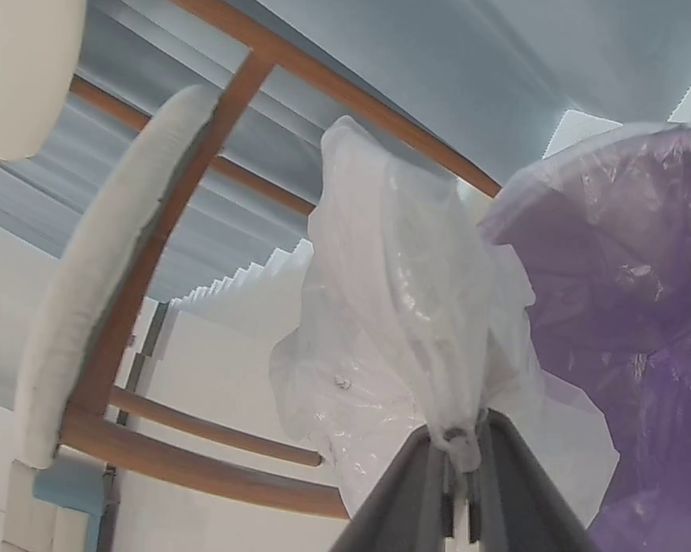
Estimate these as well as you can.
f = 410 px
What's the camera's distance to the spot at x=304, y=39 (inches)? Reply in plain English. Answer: Roughly 14.9 in.
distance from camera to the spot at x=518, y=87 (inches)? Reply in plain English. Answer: I'd say 17.0 in.
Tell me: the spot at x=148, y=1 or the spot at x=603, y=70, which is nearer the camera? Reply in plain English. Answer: Looks like the spot at x=603, y=70.
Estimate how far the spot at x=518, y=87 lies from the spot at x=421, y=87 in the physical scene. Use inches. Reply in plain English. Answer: Roughly 5.1 in.
